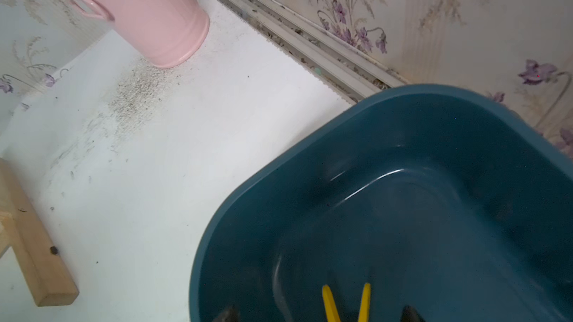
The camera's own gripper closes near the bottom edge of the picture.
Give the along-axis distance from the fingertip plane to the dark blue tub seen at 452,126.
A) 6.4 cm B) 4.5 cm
A
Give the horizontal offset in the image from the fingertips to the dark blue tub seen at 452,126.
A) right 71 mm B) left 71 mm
A
